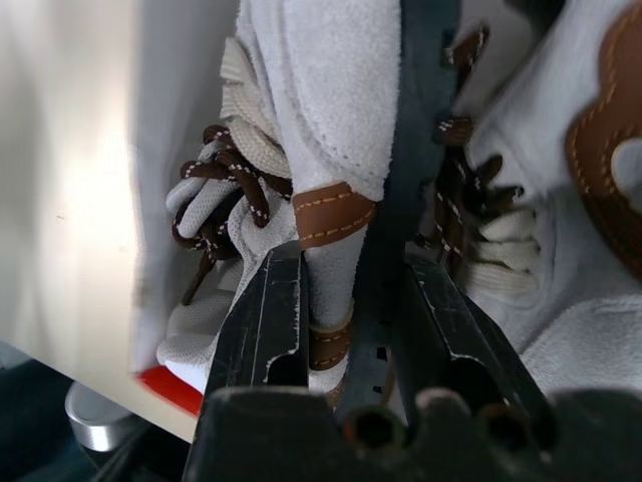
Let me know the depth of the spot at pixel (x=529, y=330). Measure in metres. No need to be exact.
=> roughly 0.11 metres
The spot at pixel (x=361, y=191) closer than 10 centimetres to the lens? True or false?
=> true
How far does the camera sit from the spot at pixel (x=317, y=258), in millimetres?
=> roughly 77 millimetres
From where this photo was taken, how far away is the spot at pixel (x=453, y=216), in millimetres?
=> roughly 111 millimetres
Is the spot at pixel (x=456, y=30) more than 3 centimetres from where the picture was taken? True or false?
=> true
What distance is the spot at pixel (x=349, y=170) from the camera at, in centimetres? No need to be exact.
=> roughly 7 centimetres
